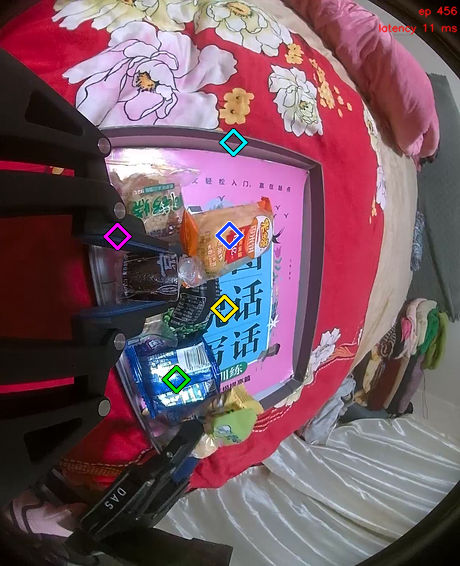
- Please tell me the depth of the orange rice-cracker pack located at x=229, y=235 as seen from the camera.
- The picture puts the orange rice-cracker pack located at x=229, y=235 at a depth of 14.5 centimeters.
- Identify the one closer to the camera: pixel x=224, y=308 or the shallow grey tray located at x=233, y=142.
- For pixel x=224, y=308 versus the shallow grey tray located at x=233, y=142, closer to the camera is the shallow grey tray located at x=233, y=142.
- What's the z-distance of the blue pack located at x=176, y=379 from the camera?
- The camera is separated from the blue pack located at x=176, y=379 by 14.9 centimeters.
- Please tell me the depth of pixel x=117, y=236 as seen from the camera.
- From the lens, pixel x=117, y=236 is about 7.7 centimeters away.
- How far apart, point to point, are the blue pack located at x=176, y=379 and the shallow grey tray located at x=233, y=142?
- The distance separating the blue pack located at x=176, y=379 and the shallow grey tray located at x=233, y=142 is roughly 18.8 centimeters.
